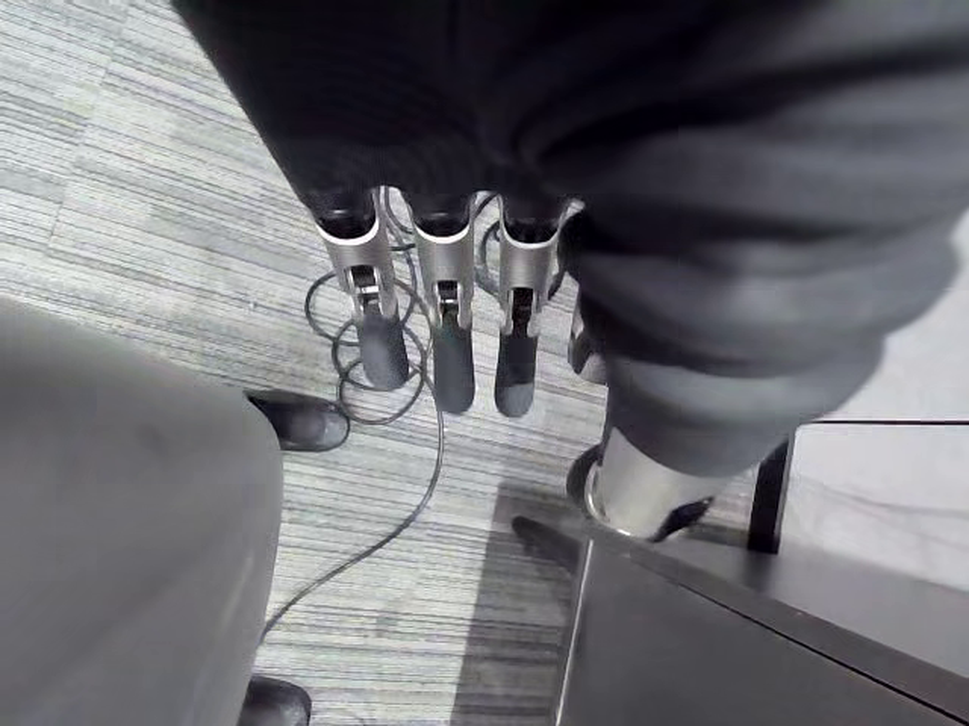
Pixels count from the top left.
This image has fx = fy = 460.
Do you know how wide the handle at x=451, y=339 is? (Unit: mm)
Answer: approx. 13 mm
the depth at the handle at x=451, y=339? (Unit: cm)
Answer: approx. 15.2 cm
